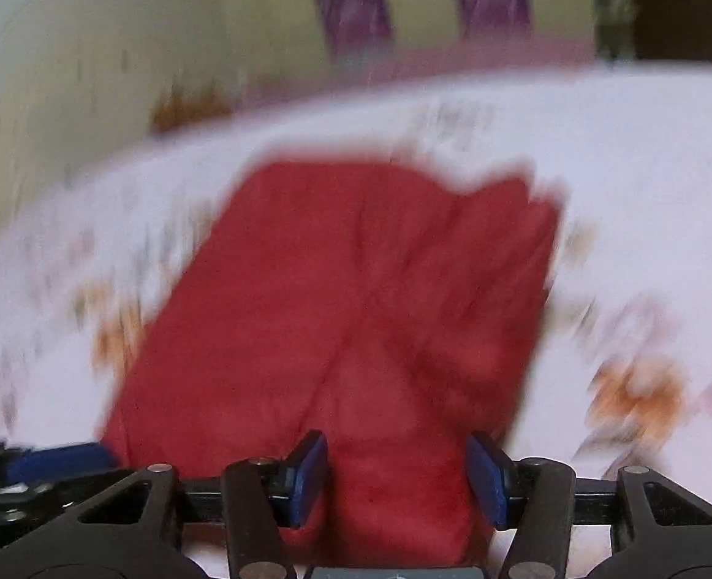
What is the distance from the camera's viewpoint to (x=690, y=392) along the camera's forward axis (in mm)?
194

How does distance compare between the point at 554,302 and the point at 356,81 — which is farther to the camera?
the point at 356,81

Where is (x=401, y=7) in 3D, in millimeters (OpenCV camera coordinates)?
(200, -1536, 2144)

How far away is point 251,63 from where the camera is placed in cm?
252.6

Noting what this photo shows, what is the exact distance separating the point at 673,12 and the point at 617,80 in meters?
2.33

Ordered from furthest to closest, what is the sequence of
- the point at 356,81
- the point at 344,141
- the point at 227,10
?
the point at 227,10 > the point at 356,81 > the point at 344,141

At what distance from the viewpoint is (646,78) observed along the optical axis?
21.26 inches

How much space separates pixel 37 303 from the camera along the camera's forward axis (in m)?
0.52

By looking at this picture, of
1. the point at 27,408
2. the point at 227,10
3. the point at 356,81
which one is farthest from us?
the point at 227,10

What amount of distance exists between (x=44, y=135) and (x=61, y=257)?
44.93 inches

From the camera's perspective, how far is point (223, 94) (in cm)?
199.6

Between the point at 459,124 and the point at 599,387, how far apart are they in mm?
396

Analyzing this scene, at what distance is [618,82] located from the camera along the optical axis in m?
0.54

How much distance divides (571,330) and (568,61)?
1.57 metres

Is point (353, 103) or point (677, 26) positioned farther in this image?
point (677, 26)

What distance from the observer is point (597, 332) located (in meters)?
0.24

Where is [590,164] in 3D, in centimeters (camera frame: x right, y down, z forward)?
(22.1, -12.6, 38.9)

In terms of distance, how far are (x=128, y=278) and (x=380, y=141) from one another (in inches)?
12.97

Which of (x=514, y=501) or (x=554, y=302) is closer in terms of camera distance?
(x=514, y=501)

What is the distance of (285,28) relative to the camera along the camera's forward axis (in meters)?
2.35

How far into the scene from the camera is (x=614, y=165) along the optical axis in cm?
37.8

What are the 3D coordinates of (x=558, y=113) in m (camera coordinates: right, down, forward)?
(0.239, -0.220, 0.492)

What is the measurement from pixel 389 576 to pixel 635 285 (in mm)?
276
